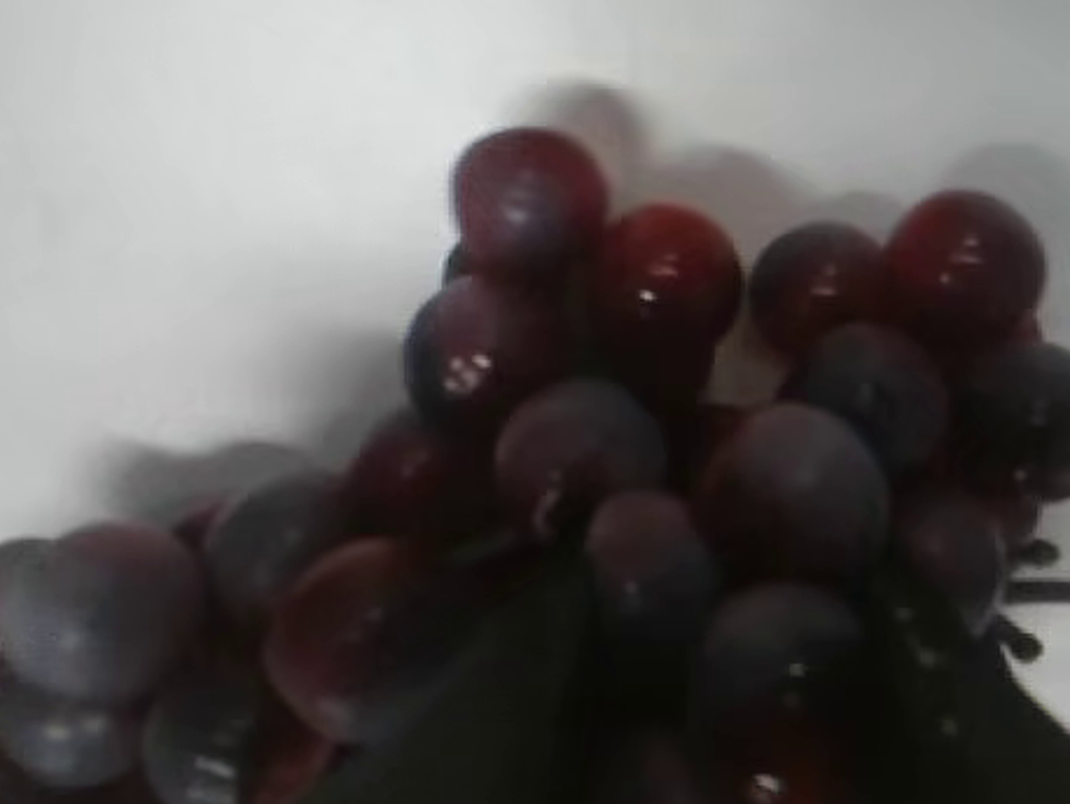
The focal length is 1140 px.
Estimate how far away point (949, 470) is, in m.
0.122
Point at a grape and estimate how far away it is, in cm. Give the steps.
Pixel: (101, 608)
Edges: (101, 524), (101, 702)
Size in the image = 702 - 524 = 178 px
Physical size: about 2.0 cm
Distance = focal length * physical size / size in the image = 1140 * 2.0 / 178 = 12.8 cm
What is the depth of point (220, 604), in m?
0.131
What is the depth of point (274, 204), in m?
0.160
